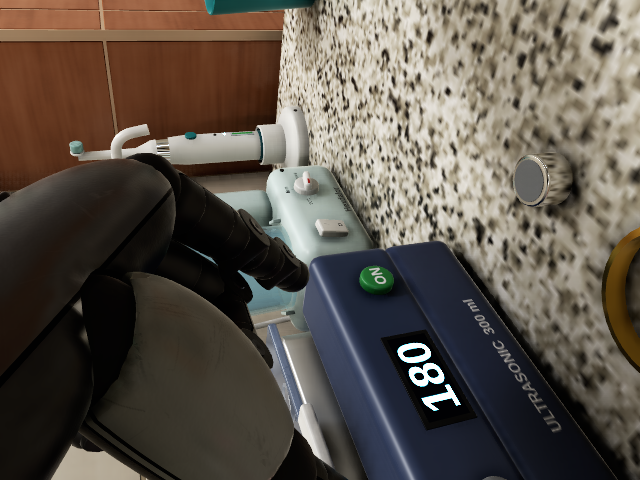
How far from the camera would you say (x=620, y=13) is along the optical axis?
210 mm

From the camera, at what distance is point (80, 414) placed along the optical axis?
6.6 cm

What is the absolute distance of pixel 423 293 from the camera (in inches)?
11.55

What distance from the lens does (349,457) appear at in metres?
0.271

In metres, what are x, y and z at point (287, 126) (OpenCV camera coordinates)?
(-0.035, -0.121, 0.590)

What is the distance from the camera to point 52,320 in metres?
0.065

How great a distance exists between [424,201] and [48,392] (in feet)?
1.065

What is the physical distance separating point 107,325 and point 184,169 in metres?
0.725

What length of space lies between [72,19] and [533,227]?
1.914ft

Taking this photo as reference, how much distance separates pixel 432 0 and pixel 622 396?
238 millimetres

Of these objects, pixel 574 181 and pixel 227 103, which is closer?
pixel 574 181

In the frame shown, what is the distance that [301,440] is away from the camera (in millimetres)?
95

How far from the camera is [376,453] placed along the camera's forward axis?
24.2 centimetres

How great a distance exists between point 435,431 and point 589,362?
0.077 meters

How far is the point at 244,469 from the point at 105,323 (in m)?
0.030

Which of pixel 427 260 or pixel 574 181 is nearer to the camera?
pixel 574 181

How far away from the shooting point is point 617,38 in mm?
212

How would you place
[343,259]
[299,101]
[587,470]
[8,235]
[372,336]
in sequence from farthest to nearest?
[299,101], [343,259], [372,336], [587,470], [8,235]

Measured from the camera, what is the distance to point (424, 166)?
362mm

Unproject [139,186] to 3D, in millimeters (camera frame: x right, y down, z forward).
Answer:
(-32, -9, 98)

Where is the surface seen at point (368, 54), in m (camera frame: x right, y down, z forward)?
(0.037, -0.141, 0.422)

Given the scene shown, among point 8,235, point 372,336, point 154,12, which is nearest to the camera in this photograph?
point 8,235

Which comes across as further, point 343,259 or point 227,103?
point 227,103
